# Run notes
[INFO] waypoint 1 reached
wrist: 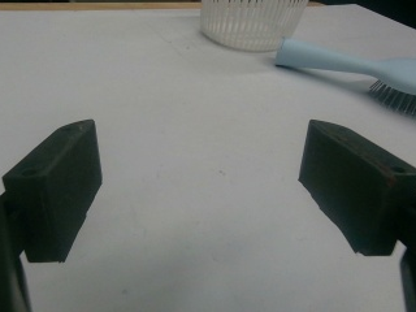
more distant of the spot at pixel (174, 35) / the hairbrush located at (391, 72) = The spot at pixel (174, 35)
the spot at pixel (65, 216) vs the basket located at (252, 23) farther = The basket located at (252, 23)
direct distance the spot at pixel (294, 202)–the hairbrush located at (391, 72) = 0.201 m
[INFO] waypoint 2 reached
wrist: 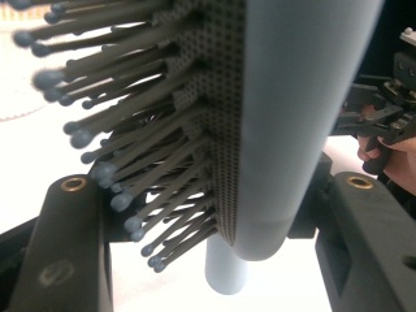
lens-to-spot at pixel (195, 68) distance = 0.057 m
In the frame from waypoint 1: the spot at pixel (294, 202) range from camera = 0.179 m
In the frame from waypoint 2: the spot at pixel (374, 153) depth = 0.354 m
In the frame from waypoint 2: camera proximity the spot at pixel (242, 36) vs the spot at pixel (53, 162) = The spot at pixel (242, 36)
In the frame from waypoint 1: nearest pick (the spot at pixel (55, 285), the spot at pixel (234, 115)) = The spot at pixel (55, 285)
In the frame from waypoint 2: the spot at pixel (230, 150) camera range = 0.065 m
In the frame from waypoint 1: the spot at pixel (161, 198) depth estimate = 0.160 m
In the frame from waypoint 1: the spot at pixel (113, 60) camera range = 0.272 m
